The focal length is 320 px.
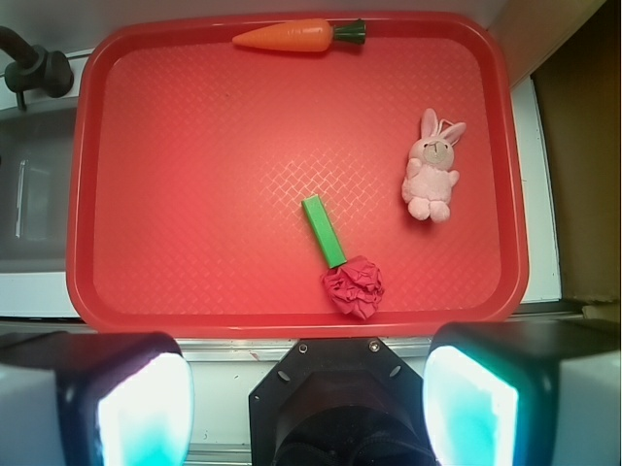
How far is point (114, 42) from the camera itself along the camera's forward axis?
0.325 m

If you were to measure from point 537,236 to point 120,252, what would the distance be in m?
0.405

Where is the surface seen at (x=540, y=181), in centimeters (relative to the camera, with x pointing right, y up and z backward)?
(24.1, 5.6, -29.9)

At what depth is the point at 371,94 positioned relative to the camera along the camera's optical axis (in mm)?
309

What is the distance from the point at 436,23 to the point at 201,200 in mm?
293

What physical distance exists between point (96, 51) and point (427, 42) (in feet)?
1.150

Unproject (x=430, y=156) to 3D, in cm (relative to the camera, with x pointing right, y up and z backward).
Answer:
(11.3, 6.8, -26.6)

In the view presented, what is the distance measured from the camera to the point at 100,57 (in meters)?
0.326

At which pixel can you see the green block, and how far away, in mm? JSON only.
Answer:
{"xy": [323, 231], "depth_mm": 275}

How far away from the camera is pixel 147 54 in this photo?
32.9 cm

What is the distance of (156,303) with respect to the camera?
301 mm

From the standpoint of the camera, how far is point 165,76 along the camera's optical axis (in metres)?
0.324

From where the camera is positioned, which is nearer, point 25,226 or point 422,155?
point 422,155

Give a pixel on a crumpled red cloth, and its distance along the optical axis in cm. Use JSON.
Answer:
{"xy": [353, 286], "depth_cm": 26.4}

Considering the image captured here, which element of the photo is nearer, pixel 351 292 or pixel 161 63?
pixel 351 292

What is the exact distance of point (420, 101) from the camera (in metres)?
0.306

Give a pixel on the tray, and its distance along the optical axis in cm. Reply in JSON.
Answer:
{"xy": [195, 195], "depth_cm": 30.9}

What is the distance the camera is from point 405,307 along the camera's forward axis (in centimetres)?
29.0

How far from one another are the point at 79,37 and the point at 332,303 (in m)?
0.402
